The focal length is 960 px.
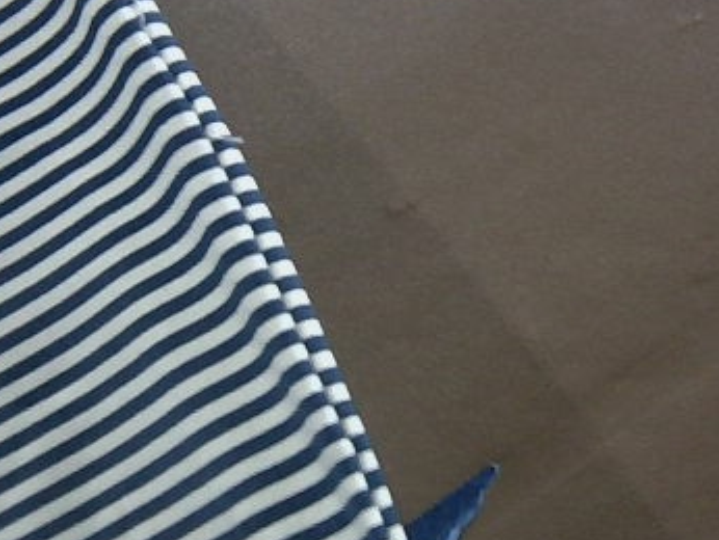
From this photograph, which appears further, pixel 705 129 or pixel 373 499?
pixel 705 129

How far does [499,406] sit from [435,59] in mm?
75

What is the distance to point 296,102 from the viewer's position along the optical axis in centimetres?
20.8

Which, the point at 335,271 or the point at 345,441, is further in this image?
the point at 335,271

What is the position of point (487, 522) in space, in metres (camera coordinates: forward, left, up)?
(0.191, -0.026, -0.050)

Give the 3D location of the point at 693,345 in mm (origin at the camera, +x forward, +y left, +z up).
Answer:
(193, -68, -15)

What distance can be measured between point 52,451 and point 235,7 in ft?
0.332

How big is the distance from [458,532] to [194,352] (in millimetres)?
63

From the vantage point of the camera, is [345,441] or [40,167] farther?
[40,167]

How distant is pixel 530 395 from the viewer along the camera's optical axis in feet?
0.637

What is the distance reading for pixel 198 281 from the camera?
18.3 cm

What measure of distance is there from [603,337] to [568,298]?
0.035 feet

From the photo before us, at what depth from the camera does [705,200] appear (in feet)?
0.646

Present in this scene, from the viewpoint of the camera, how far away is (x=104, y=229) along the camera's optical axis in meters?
0.190

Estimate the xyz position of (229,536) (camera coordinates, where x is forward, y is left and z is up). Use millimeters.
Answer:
(171, 23, -47)

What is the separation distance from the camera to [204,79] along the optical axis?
0.693 feet

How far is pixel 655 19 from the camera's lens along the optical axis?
0.204 meters

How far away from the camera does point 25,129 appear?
0.200 meters

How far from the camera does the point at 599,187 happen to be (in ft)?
0.655

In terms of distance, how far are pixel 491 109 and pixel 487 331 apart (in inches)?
1.88
